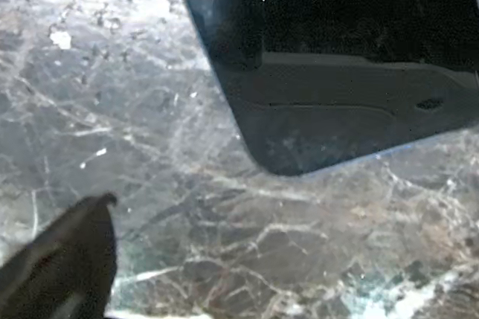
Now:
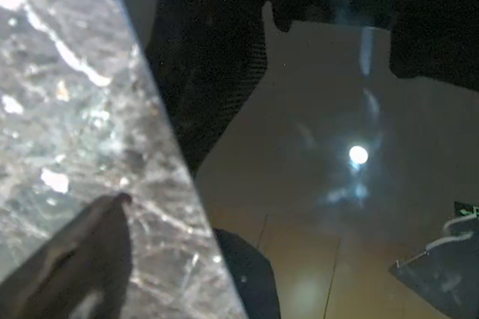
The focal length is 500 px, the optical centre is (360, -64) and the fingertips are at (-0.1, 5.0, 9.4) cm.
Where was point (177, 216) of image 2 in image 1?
[158, 53]
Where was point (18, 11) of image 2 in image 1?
out of view
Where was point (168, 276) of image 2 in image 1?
[155, 126]
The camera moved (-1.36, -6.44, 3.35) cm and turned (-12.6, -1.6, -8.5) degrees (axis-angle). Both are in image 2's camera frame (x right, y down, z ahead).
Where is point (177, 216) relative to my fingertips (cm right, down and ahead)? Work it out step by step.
Match in image 1: (158, 53)
Lens distortion: small
Corrected for the turn = (158, 53) rotated by (12.6, 1.6, 8.5) degrees = (171, -88)
Shift in y = -88 − 216 = -304 px
Pixels from centre = -88 − (-64) = -24 px
Depth = (focal length × move down − pixels from centre × move ahead) / shift = (500 × (-6.44) − (-24) × 3.35) / (-304) = (-3220 − (-80.4)) / (-304) = -3139.6 / (-304) = 10.3 cm
Right of the camera ≈ -3.8 cm
Down from the camera ≈ 5.4 cm
From the fingertips = (right, down, depth) − fingertips = (-3.8, 5.4, 10.3) − (-0.1, 5.0, 9.4) = (-3.7, 0.4, 0.9) cm
If I closed now, would that point be between the fingertips? maybe
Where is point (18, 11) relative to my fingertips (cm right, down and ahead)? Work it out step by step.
Match in image 1: out of view, so can't triangulate
Depth by eye ≈ 8.7 cm
Right of the camera = (x − centre x) × depth / focal length = (18 − 360) × 8.7 / 500 = -6.0 cm
Down from the camera = (y − centre y) × depth / focal length = (11 − (-64)) × 8.7 / 500 = 1.3 cm
From the fingertips = (right, down, depth) − fingertips = (-6.0, 1.3, 8.7) − (-0.1, 5.0, 9.4) = (-5.9, -3.7, -0.7) cm
If I closed now, would that point be between the fingertips? no
